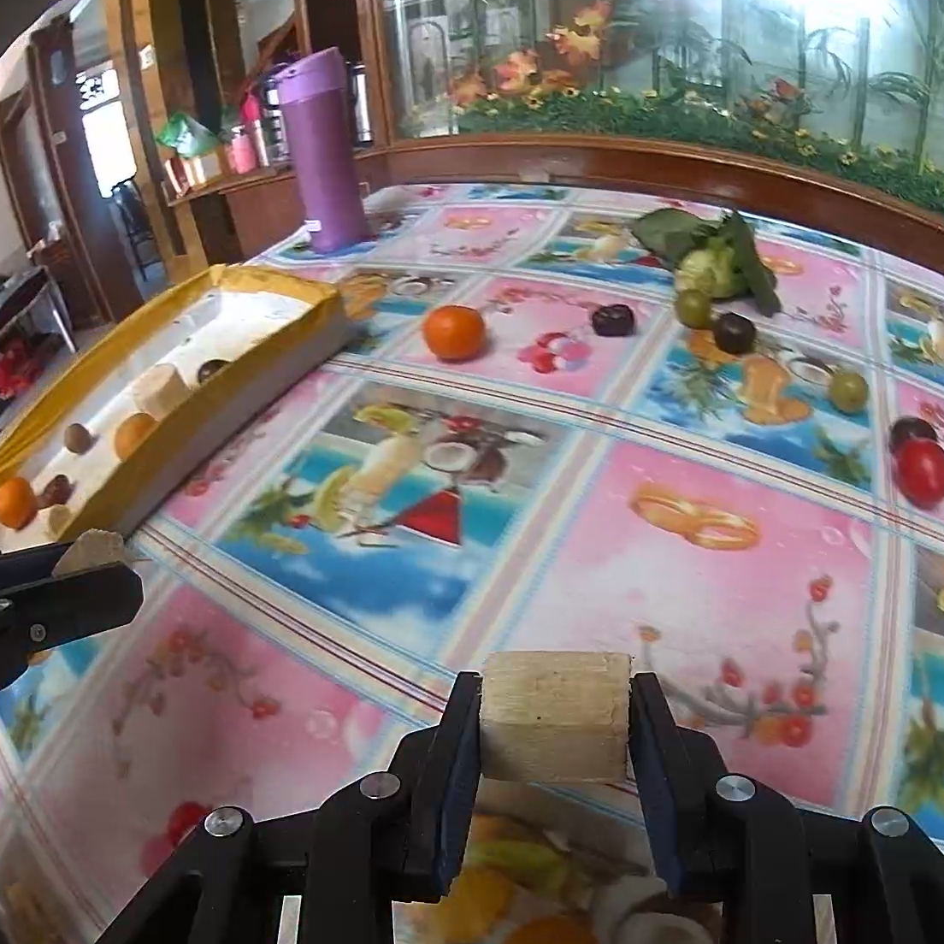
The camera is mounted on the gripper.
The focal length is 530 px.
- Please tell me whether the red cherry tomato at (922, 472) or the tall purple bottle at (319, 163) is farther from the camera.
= tall purple bottle
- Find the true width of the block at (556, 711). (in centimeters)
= 3.0
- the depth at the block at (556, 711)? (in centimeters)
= 10.1
